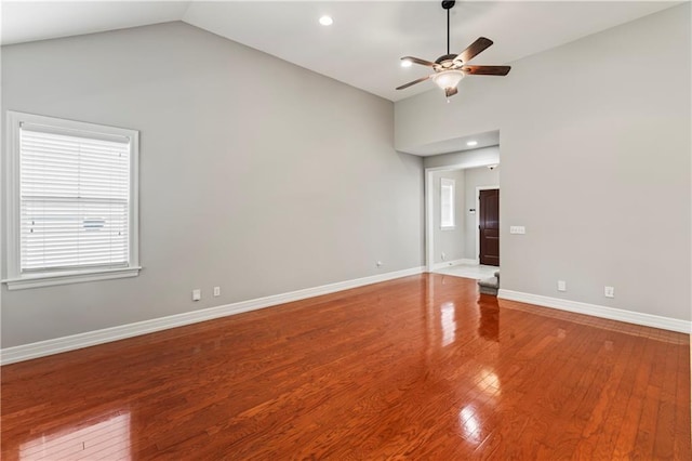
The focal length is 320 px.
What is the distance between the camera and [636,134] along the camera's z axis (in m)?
3.87

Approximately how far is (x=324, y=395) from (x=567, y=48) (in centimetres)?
531

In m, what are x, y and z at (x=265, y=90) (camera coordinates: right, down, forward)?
(-1.18, -2.05, 4.65)

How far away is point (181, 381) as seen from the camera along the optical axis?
258 cm

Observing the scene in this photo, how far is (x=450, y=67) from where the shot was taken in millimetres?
3418

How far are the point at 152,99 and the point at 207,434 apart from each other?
352cm

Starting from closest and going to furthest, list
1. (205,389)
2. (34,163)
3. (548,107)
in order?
(205,389)
(34,163)
(548,107)

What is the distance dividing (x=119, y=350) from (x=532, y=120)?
5.97 metres

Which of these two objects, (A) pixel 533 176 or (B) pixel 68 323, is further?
(A) pixel 533 176

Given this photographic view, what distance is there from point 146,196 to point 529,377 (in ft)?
13.9

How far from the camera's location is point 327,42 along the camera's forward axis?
4.37 meters

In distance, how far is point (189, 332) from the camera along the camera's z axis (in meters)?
3.66

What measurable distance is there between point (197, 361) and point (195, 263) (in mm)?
1431

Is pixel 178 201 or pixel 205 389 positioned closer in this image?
pixel 205 389

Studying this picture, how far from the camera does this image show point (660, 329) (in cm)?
367

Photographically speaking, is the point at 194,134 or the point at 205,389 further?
the point at 194,134

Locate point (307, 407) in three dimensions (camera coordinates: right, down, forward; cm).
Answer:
(-27, 124, 222)

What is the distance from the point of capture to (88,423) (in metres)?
2.06

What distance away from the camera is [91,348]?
10.6 ft

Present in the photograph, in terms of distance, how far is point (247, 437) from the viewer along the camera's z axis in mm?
1916

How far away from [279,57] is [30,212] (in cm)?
361

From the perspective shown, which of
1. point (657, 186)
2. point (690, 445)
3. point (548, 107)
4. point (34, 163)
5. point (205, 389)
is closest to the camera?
point (690, 445)

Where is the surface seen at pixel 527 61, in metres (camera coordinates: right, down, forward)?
(2.69, -2.52, 4.72)
